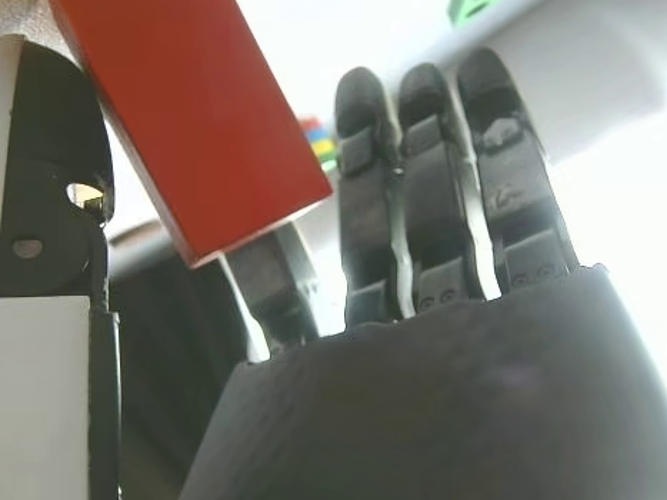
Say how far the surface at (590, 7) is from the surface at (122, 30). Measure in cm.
32.3
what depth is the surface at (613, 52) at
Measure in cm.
30.0
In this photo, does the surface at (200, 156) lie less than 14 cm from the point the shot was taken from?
Yes
